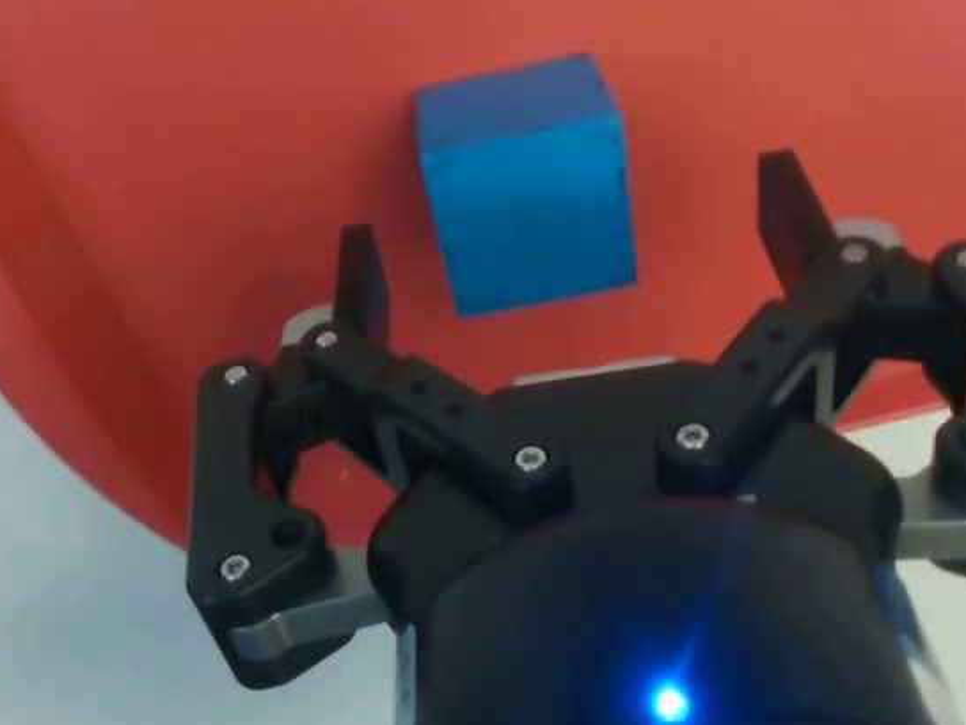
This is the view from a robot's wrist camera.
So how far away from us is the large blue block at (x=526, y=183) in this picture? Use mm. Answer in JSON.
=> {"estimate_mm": 262}
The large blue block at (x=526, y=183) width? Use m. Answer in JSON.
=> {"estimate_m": 0.048}
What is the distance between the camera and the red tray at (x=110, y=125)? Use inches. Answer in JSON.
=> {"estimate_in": 12.2}
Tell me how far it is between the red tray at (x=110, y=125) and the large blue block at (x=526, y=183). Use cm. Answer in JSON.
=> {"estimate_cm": 12.5}
